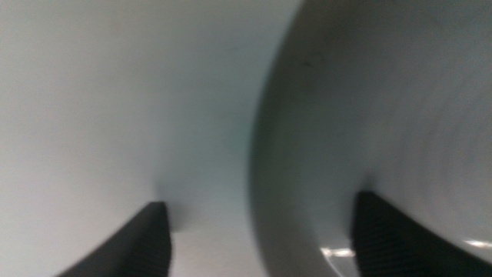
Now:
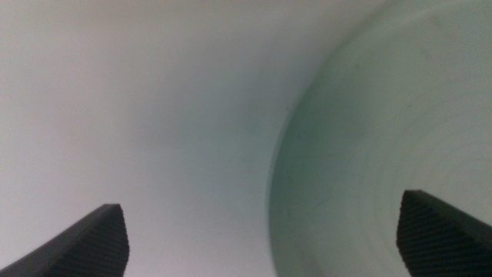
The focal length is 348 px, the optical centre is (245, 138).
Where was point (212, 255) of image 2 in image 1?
out of view
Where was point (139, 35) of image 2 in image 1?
out of view
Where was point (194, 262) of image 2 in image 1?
out of view
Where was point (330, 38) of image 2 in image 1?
out of view
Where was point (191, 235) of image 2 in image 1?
out of view
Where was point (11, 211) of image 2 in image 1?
out of view
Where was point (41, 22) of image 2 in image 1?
out of view
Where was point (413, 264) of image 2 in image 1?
on the gripper
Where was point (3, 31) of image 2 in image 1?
out of view
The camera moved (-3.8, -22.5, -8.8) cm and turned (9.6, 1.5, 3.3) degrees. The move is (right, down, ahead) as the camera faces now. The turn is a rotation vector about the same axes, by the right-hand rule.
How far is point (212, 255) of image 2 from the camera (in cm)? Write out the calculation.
Match in image 1: out of view, so can't triangulate
Depth by eye: about 15.4 cm
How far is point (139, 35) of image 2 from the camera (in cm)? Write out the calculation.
Match in image 1: out of view, so can't triangulate
Depth by eye: about 13.7 cm
